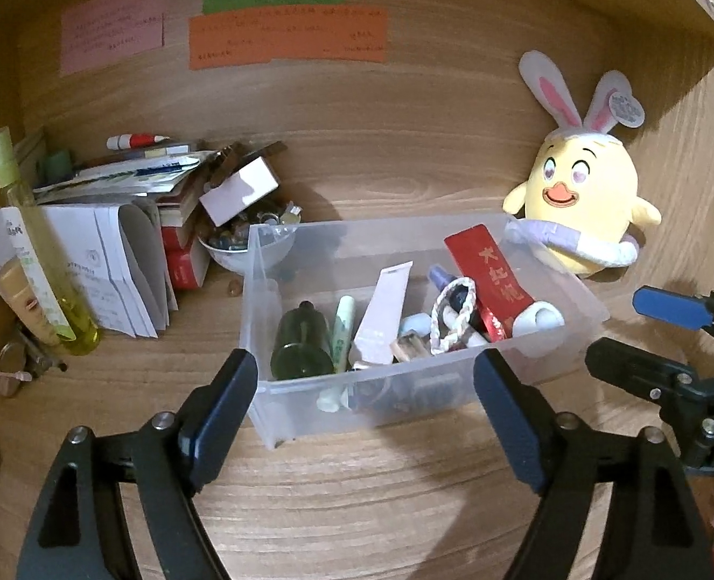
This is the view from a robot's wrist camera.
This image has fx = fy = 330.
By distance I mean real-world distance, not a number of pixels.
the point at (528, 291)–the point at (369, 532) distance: 25.8 cm
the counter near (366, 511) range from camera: 17.1 cm
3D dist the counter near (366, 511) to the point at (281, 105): 36.6 cm
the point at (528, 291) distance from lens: 29.8 cm
